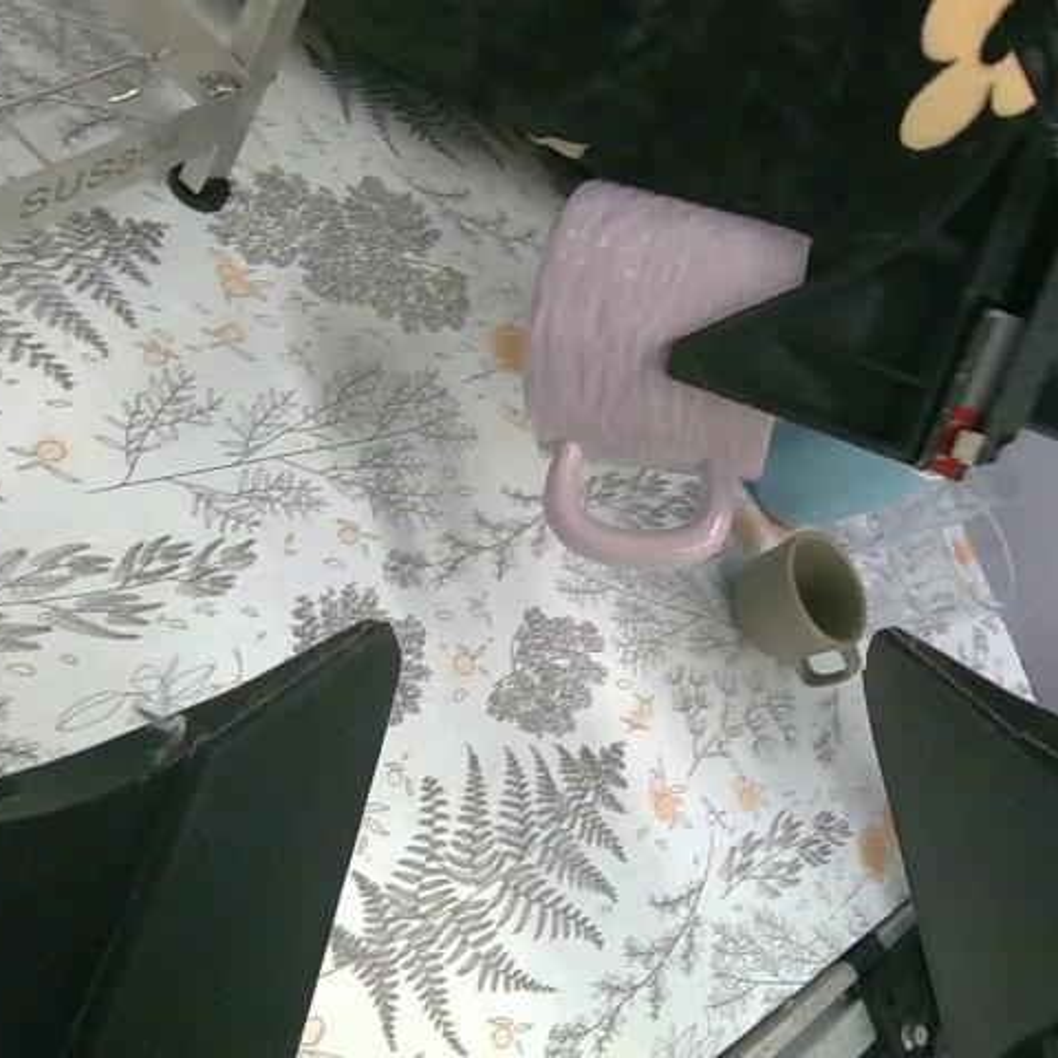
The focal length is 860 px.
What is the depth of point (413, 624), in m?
0.36
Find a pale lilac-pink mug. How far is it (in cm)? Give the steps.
Position in the image: (640, 270)
Edges: (610, 563), (685, 203)
Span in pixels = sqrt((685 - 610)**2 + (563 - 203)**2) = 368 px
Physical span ~ 12.2 cm
Distance from the camera = focal length * physical span / span in pixels = 860 * 12.2 / 368 = 28.5 cm
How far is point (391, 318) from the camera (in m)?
0.41
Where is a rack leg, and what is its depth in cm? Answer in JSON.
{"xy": [199, 197], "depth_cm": 35.9}
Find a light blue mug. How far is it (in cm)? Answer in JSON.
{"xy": [821, 479], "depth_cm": 51.3}
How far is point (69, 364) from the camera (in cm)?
30.7
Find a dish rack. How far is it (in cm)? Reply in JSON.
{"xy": [67, 100], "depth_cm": 34.4}
